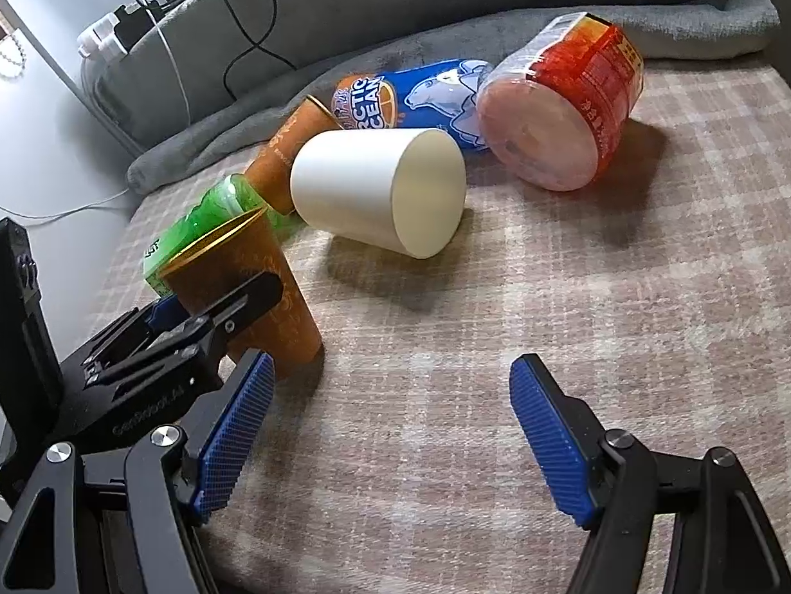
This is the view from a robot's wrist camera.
the white cup near column 390, row 189 depth estimate = 19.2 cm
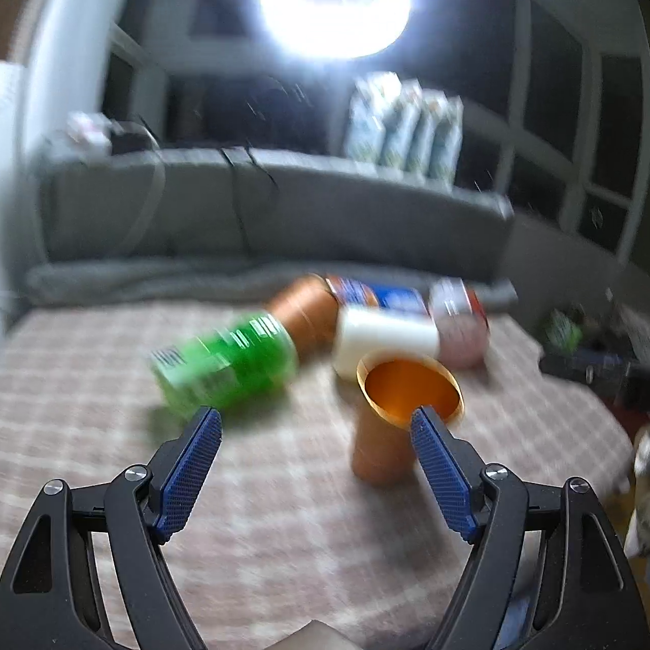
the green bottle near column 219, row 369 depth estimate = 23.4 cm
